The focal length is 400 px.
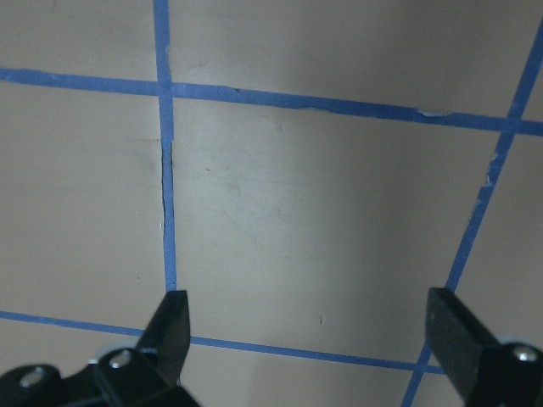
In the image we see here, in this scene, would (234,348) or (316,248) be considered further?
(234,348)

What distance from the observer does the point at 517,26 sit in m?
0.244

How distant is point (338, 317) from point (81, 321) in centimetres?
24.6

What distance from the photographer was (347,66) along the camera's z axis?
26.1 centimetres

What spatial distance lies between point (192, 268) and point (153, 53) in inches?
6.91

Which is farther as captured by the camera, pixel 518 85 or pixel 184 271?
pixel 184 271

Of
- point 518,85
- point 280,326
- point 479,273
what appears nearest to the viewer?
point 518,85

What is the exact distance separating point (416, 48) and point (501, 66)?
56mm

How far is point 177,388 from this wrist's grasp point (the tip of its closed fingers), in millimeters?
84

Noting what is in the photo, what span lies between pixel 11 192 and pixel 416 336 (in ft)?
1.209

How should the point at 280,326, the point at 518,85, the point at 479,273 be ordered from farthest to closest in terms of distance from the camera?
the point at 280,326 → the point at 479,273 → the point at 518,85

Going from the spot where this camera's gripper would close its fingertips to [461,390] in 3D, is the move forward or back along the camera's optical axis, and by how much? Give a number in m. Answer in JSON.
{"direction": "back", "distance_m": 0.042}

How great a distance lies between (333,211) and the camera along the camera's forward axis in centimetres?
30.9

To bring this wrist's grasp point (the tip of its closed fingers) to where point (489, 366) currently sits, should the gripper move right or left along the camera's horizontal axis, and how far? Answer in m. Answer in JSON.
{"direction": "right", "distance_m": 0.041}

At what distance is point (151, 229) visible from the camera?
0.329 meters

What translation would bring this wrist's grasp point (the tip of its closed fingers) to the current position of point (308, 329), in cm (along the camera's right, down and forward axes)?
(1.6, 7.8, 20.5)

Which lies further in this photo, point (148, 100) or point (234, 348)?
point (234, 348)

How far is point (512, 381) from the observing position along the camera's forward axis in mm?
87

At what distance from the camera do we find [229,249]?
33.2 centimetres

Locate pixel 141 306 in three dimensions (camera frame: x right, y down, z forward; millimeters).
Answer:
(-127, 97, 368)

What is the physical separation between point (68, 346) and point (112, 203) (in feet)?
0.598

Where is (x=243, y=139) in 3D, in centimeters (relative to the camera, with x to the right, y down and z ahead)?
(-2.5, -4.6, 28.8)

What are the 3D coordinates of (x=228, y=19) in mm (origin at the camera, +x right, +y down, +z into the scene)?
(-32, -117, 254)

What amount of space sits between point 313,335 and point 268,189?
153 millimetres

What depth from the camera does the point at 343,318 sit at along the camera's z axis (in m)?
0.356

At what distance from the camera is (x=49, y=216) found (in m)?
0.331

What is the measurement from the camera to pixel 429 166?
287 mm
